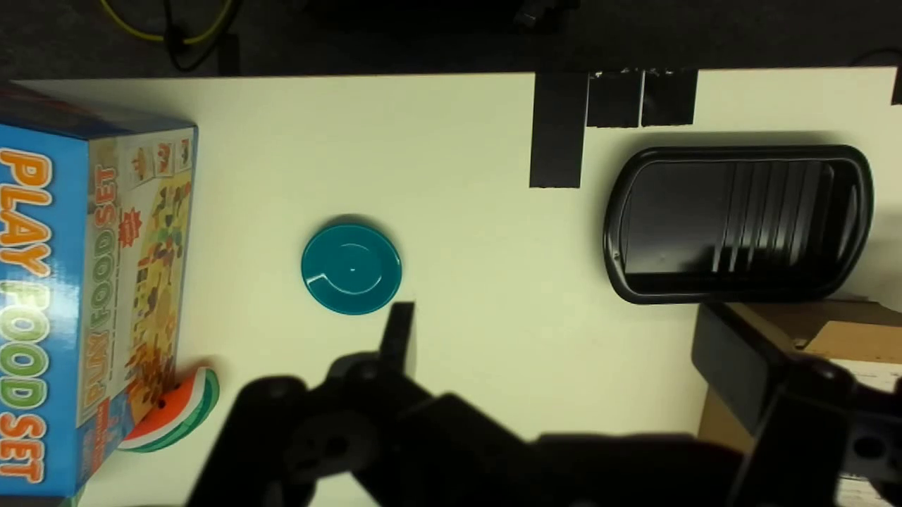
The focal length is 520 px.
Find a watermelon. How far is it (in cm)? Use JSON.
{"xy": [182, 419], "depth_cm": 52.2}
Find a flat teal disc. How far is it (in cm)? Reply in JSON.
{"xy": [351, 270], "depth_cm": 51.9}
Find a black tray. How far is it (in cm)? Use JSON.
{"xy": [676, 218], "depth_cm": 51.2}
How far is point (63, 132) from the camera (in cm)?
33.2
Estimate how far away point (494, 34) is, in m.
1.19
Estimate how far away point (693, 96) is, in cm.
48.0
